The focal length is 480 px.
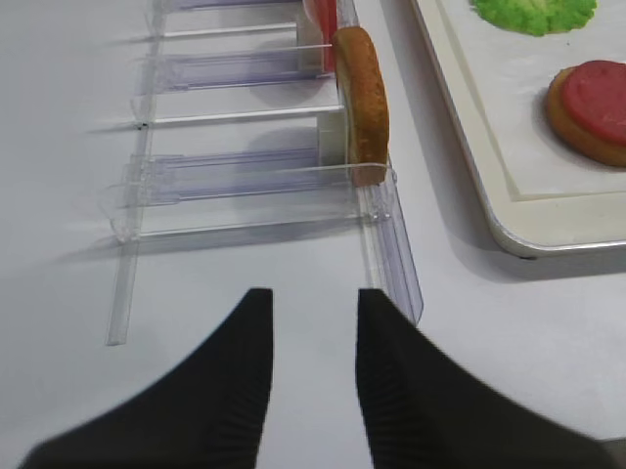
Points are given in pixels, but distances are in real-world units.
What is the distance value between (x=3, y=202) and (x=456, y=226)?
1.028 ft

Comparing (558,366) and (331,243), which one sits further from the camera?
(331,243)

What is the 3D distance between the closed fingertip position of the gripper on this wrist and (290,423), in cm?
15.9

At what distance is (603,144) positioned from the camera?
1.095ft

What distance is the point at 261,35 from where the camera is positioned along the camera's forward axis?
43.5 centimetres

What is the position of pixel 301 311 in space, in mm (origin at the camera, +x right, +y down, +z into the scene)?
(-8, 60, 290)

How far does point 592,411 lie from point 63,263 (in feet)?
1.06

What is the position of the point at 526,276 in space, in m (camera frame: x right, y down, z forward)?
(0.132, 0.040, 0.300)

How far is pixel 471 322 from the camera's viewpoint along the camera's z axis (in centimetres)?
28.4

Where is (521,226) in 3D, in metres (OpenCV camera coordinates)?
(0.137, 0.009, 0.318)

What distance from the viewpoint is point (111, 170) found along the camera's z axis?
0.35m

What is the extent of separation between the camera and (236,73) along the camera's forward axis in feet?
1.34

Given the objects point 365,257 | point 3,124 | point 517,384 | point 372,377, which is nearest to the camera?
point 372,377

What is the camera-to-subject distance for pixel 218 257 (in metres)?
0.31

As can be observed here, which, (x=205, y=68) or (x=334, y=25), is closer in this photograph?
(x=334, y=25)

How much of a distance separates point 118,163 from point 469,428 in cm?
34.3

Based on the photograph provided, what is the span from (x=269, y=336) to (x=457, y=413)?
53mm

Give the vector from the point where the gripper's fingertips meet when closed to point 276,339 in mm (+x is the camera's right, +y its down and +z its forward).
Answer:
(-23, 47, 159)

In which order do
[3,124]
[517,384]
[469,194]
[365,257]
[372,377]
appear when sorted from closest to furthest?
[372,377] → [517,384] → [365,257] → [469,194] → [3,124]

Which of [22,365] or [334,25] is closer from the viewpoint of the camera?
[22,365]

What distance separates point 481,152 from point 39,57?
38.2 centimetres

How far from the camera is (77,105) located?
390 millimetres

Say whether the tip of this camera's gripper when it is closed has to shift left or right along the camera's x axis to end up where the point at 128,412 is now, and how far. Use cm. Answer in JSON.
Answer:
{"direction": "left", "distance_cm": 2.6}

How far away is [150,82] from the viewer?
403 mm

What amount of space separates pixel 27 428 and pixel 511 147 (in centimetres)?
35.3

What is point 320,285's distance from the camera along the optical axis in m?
0.30

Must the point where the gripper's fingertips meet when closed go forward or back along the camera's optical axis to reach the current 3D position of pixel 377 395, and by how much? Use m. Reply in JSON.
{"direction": "back", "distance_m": 0.028}
